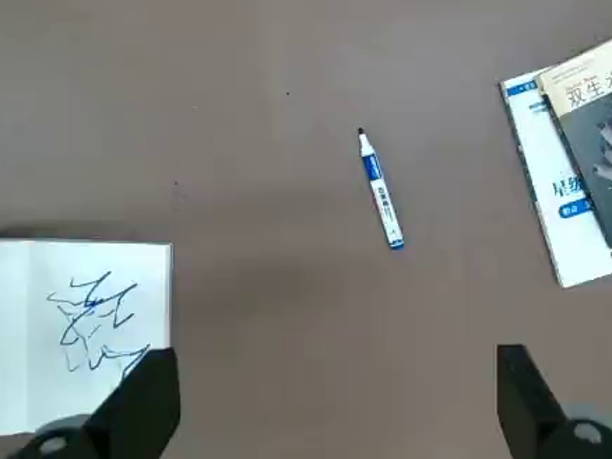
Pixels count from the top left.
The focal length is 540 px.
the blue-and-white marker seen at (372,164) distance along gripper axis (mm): 427
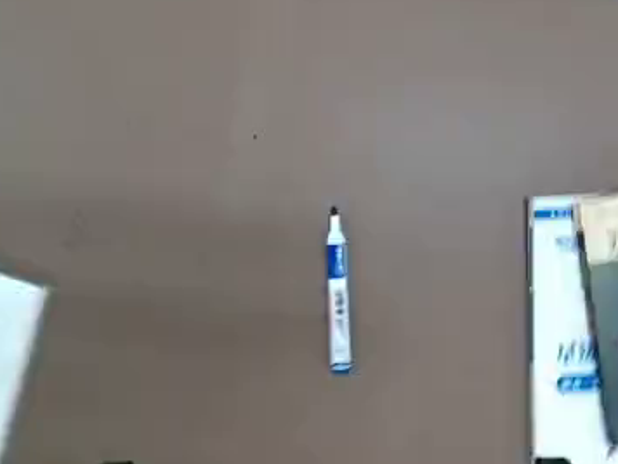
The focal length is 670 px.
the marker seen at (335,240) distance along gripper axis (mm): 391
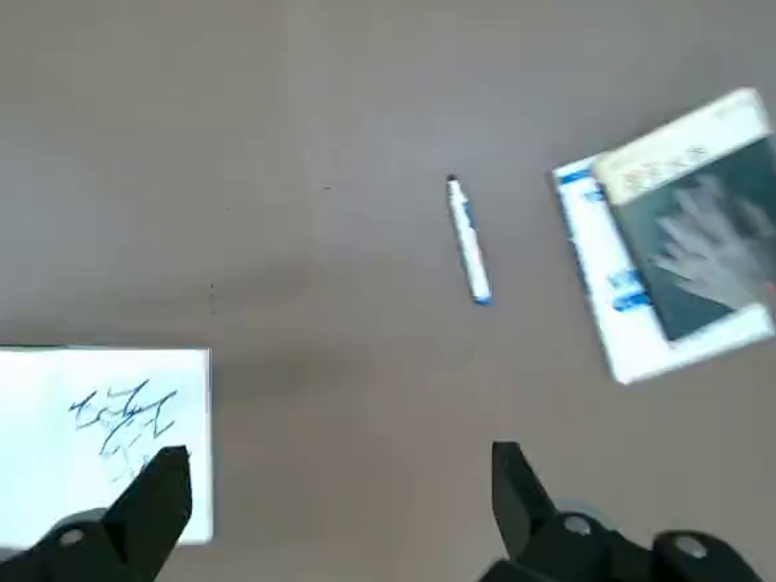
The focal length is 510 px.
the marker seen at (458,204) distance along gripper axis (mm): 382
